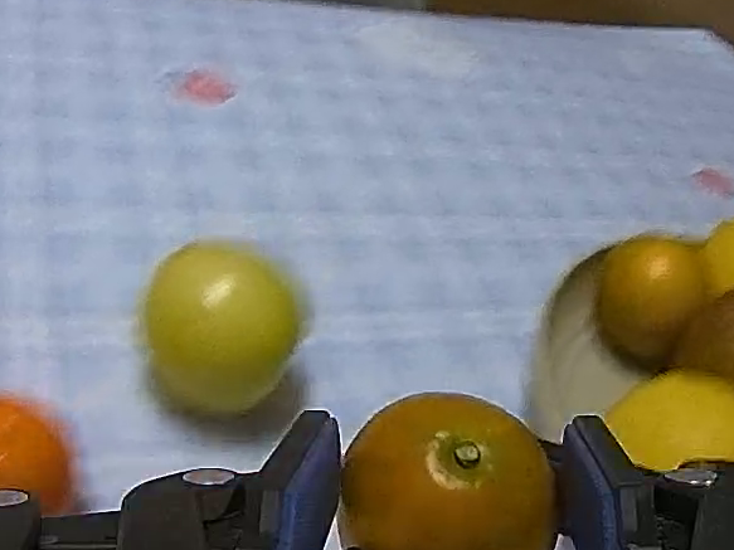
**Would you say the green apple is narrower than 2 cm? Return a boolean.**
False

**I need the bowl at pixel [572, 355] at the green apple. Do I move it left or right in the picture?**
Left.

